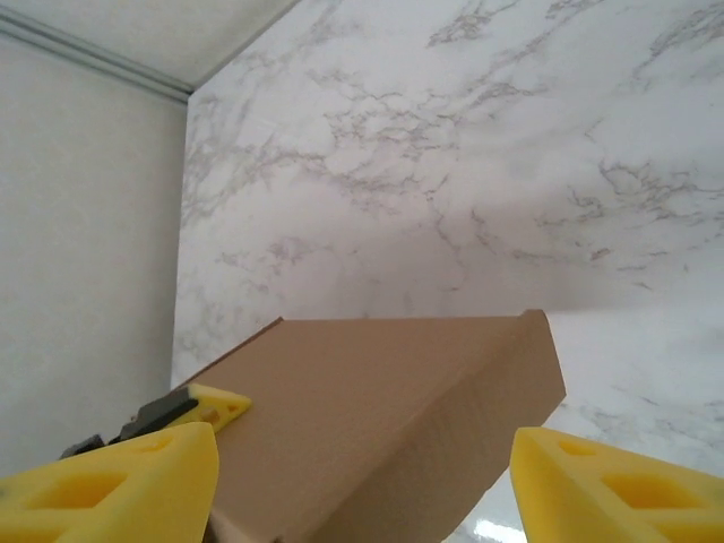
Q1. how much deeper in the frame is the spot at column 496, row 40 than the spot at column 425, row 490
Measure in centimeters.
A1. 19.9

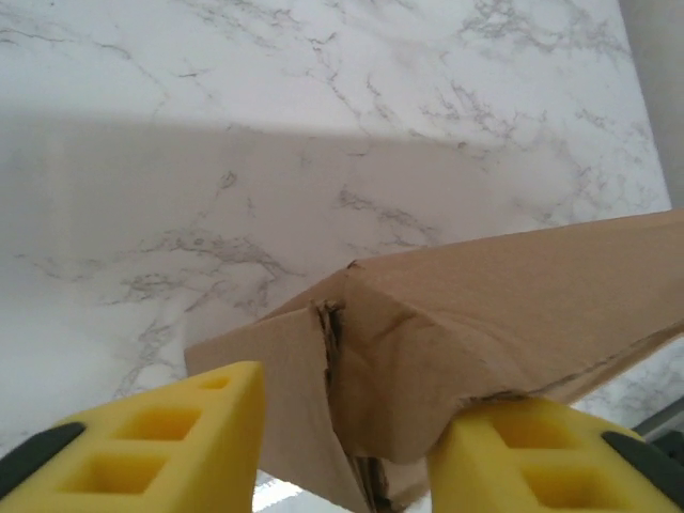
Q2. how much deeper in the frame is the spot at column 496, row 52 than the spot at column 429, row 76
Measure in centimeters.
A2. 6.2

